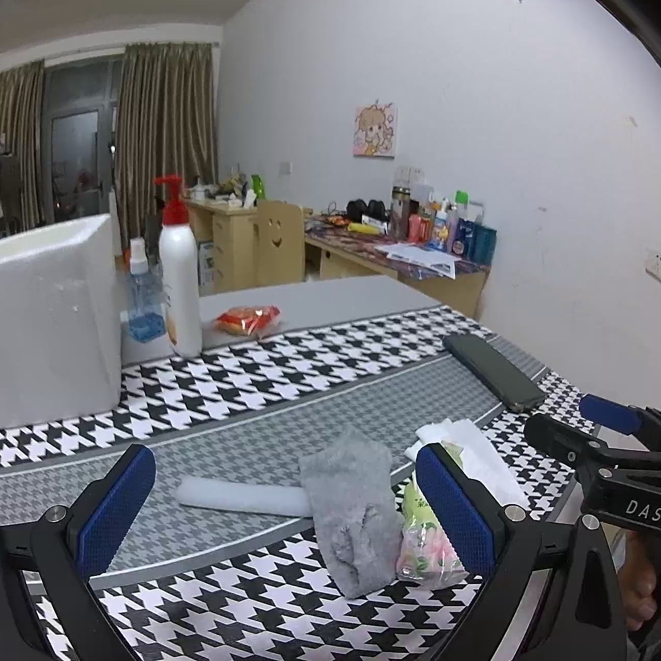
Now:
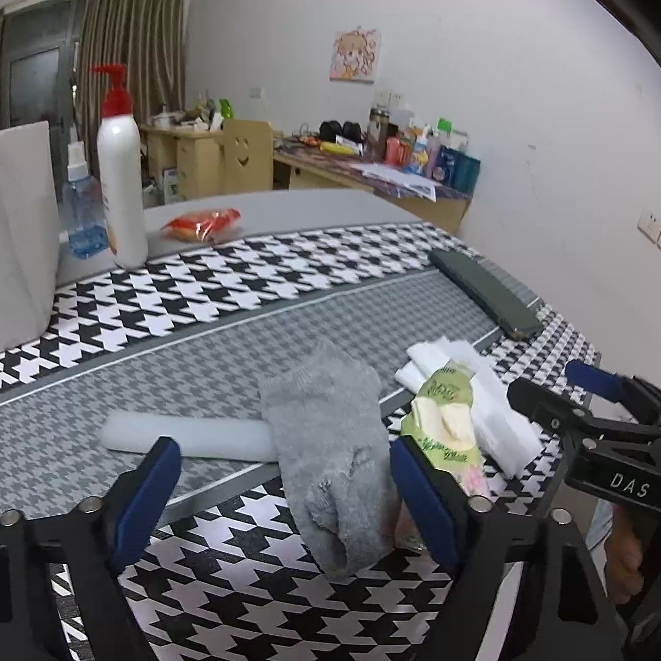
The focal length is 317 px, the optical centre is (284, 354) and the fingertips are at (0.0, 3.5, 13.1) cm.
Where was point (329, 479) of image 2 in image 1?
[348, 525]
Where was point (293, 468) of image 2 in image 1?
[323, 521]
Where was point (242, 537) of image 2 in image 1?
[283, 569]
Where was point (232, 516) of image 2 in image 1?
[277, 554]
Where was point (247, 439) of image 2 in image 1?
[290, 500]
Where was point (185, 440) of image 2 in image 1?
[243, 500]
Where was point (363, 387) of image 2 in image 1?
[377, 462]
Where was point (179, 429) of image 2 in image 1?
[237, 492]
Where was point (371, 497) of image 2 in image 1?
[378, 539]
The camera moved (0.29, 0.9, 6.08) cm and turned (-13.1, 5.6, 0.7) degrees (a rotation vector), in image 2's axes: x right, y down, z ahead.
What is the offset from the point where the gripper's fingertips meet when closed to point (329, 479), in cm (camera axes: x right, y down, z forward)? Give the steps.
Match in image 1: (348, 525)
Lens distortion: too large to triangulate
Estimated depth ≈ 11.1 cm
Right of the camera ≈ 1.7 cm
Down from the camera ≈ 4.7 cm
Offset = (right, down, depth) - fingertips = (1.7, 4.7, 11.1) - (0.0, 3.5, 13.1) = (1.7, 1.2, -2.0) cm
Between the fingers? yes
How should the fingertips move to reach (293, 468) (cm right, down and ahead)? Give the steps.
Match in image 1: (323, 521)
Lens distortion: too large to triangulate
Estimated depth ≈ 13.9 cm
Right of the camera ≈ 0.4 cm
Down from the camera ≈ 5.3 cm
Offset = (right, down, depth) - fingertips = (0.4, 5.3, 13.9) - (0.0, 3.5, 13.1) = (0.4, 1.8, 0.8) cm
Between the fingers? no
